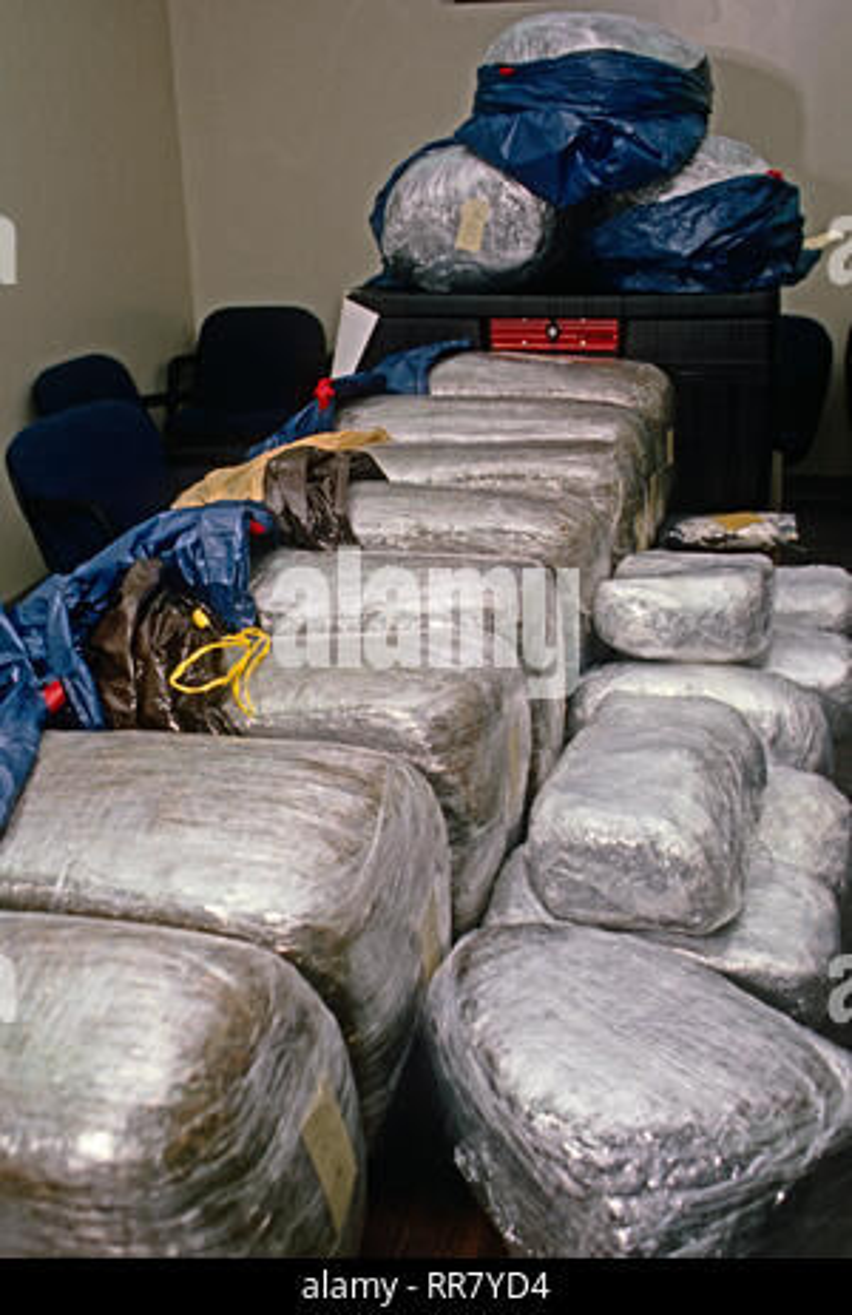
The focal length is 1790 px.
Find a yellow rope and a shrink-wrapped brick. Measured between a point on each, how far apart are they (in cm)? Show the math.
Yellow rope: at (237, 671), depth: about 226.6 cm
Shrink-wrapped brick: at (433, 620), depth: about 239.3 cm
Offset across the image: about 25.8 cm
Depth offset = 239.3 - 226.6 = 12.7 cm
Total distance = sqrt(offset across the image^2 + depth offset^2) = sqrt(25.8^2 + 12.7^2) = 28.8 cm
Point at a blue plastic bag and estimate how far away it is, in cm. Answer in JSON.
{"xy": [100, 577], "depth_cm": 234.3}
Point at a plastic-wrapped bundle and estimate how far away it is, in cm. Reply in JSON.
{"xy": [745, 944], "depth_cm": 219.1}
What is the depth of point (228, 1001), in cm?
173.9
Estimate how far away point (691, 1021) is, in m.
1.97
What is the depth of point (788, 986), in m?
2.17
